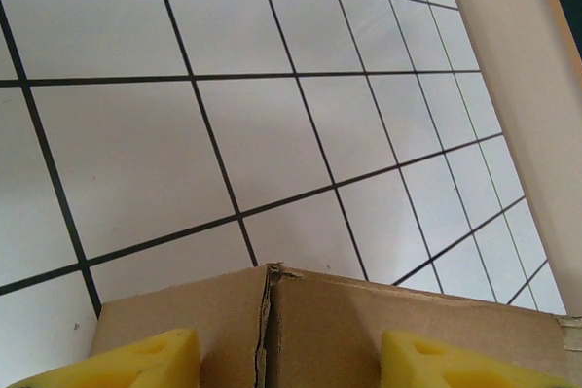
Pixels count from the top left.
Query: Which way is the box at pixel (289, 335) from the hand, and how far along each of the hand's axes, in centimetres?
Result: 0.0 cm right, then 1.2 cm up, then 0.9 cm back.
